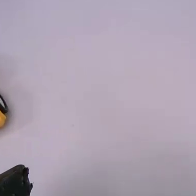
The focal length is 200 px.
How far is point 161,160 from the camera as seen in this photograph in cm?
20.4

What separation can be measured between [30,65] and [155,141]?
0.163 meters

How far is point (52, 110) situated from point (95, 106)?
4.5cm

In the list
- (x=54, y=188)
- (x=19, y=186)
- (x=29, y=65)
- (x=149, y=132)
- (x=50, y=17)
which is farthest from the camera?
(x=50, y=17)

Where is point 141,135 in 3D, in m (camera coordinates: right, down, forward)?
(0.048, 0.040, 0.214)

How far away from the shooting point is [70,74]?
236 mm

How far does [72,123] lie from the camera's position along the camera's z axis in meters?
0.215

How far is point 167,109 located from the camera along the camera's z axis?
22.7 cm

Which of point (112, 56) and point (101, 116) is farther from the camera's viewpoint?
point (112, 56)

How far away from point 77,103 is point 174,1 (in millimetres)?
217

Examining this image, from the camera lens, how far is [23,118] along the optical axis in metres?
0.215

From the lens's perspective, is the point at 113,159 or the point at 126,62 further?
the point at 126,62

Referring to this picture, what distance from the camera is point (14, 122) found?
0.697 feet

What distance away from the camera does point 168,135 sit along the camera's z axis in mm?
215

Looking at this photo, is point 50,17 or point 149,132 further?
point 50,17

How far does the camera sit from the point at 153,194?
19.2 cm

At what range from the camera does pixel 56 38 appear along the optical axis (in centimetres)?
25.3

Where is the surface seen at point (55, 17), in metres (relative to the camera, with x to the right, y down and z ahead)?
(-0.053, -0.102, 0.265)

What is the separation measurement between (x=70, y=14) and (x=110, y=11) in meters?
0.054

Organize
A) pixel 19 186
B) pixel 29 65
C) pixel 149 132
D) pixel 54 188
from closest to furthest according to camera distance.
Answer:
1. pixel 19 186
2. pixel 54 188
3. pixel 149 132
4. pixel 29 65

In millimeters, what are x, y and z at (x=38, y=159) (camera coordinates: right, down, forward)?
(-56, 60, 200)

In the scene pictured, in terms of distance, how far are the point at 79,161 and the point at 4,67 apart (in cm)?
13.2

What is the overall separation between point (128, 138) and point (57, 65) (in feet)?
0.380
